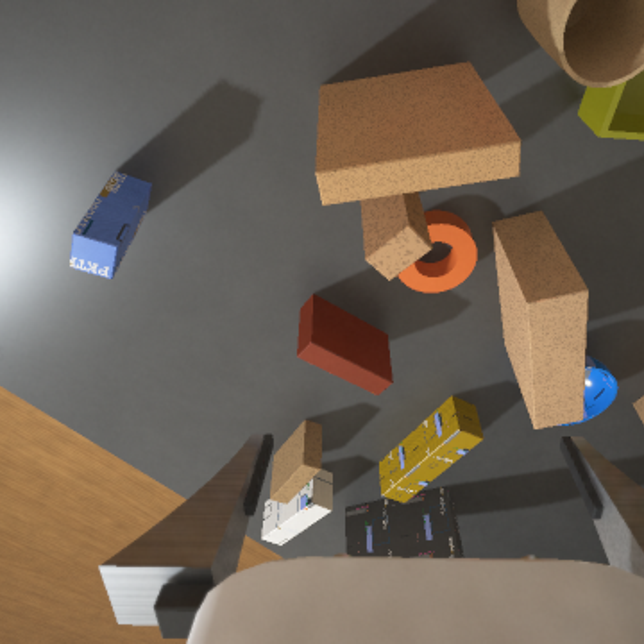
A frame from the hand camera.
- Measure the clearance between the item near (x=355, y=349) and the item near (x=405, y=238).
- 8.8 cm.
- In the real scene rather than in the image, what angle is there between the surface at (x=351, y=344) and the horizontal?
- 90 deg.
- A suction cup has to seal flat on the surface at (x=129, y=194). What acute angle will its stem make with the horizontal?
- 0 deg.
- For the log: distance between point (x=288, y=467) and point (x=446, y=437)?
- 15.6 cm.
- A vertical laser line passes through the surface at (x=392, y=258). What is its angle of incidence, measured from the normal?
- 0 deg.
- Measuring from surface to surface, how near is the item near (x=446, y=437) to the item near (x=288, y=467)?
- 8.8 cm.
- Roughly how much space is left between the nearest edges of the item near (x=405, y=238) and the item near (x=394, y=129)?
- 4.0 cm.
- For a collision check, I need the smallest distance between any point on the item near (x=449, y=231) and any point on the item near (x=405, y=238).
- 1.8 cm.
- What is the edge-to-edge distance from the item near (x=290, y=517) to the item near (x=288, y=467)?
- 2.6 cm.
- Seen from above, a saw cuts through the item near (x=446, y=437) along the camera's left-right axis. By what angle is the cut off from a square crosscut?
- 29 deg.
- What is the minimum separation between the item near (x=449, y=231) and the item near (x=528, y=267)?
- 1.6 cm.
